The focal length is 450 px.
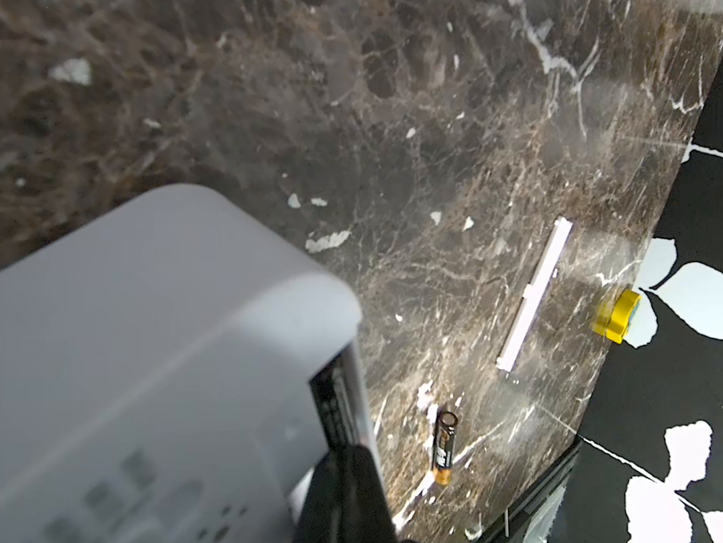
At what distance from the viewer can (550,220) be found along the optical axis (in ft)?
0.91

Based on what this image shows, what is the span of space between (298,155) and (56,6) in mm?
60

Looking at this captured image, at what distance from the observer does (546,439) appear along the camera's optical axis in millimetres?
501

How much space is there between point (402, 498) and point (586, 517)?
0.56 meters

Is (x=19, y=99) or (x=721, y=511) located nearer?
(x=19, y=99)

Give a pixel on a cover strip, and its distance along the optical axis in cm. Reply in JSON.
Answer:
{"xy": [536, 300], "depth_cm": 29.9}

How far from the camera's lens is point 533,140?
0.718 feet

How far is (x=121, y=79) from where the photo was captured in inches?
3.05

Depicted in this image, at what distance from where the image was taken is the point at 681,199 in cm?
59.6

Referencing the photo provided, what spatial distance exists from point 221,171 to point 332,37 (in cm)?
4.3

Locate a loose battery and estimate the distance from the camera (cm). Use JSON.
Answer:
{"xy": [445, 449], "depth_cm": 25.7}

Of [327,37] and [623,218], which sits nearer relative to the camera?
[327,37]

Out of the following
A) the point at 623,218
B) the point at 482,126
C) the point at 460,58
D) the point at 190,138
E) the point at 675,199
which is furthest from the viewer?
the point at 675,199

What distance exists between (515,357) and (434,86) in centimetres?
22.2

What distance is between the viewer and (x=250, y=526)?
0.255 feet

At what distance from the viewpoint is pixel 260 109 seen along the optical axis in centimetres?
10.1

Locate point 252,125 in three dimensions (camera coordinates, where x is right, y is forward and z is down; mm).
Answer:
(-26, 101, -32)

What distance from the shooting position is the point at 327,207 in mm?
130

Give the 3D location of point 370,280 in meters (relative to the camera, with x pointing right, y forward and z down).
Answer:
(0.003, 0.161, 0.002)
